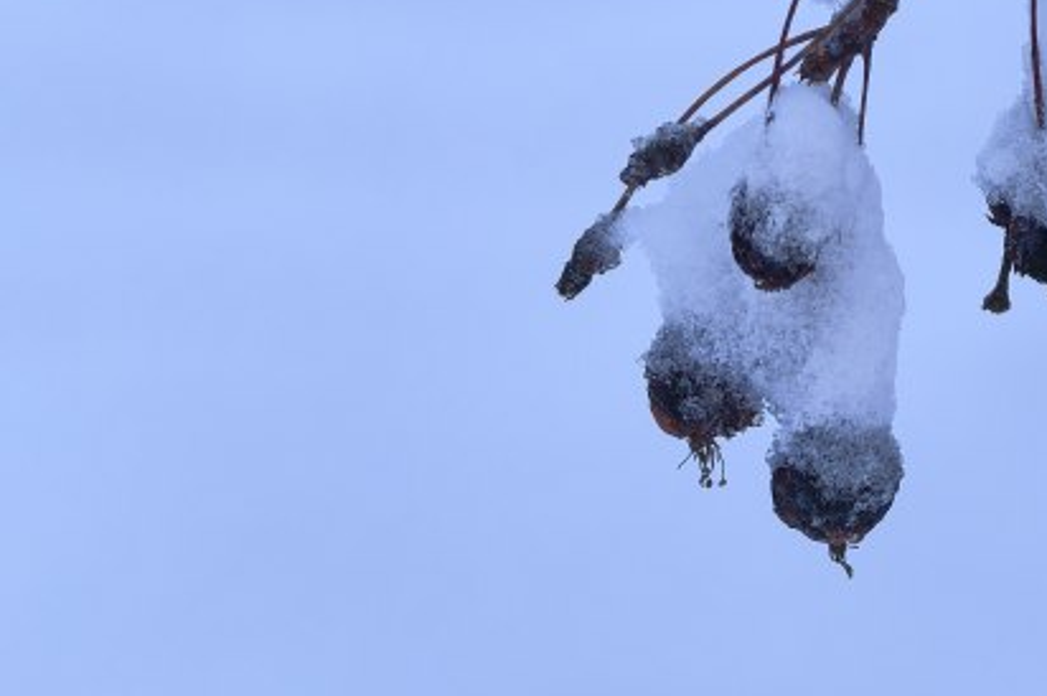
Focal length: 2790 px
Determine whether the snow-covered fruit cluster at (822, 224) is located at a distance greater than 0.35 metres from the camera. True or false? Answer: False.
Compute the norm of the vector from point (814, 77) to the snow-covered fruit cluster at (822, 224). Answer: Roughly 0.011 metres.
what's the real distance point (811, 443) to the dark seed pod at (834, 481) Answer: Roughly 0.003 metres.
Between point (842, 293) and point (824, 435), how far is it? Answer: Roughly 0.011 metres.
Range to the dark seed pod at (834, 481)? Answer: Roughly 0.213 metres.
